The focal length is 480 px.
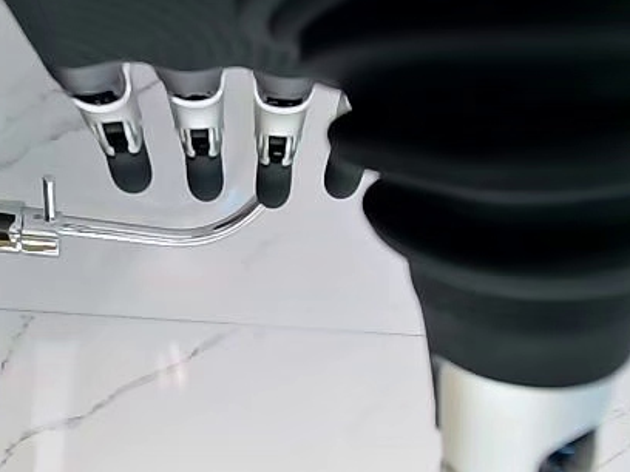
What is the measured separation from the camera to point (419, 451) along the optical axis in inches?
32.32

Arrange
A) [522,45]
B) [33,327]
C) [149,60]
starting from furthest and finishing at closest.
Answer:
[33,327], [149,60], [522,45]

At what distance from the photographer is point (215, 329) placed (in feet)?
2.12

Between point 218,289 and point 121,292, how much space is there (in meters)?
0.12

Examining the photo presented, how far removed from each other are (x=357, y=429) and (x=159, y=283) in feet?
1.34

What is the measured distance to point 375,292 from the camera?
2.329 feet

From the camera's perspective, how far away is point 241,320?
2.146 feet

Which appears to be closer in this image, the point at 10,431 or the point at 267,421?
the point at 10,431

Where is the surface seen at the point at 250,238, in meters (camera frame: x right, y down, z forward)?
(-0.087, 0.004, 0.628)

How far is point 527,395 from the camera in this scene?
2.45 inches

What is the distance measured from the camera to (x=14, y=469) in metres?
0.60

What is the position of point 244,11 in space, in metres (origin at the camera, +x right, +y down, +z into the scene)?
(-0.010, -0.030, 0.067)

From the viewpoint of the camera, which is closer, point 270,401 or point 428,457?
point 270,401

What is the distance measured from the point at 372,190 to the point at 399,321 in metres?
0.69

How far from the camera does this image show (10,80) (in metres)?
0.50

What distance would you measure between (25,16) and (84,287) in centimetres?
56.2

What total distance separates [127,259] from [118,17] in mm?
552

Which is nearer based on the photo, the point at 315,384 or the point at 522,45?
the point at 522,45

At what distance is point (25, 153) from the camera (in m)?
0.52

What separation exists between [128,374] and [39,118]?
0.34m

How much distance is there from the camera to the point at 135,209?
571 mm

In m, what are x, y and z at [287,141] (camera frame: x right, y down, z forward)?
(-0.009, -0.030, 0.155)

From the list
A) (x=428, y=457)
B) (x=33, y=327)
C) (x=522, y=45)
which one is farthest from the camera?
(x=428, y=457)
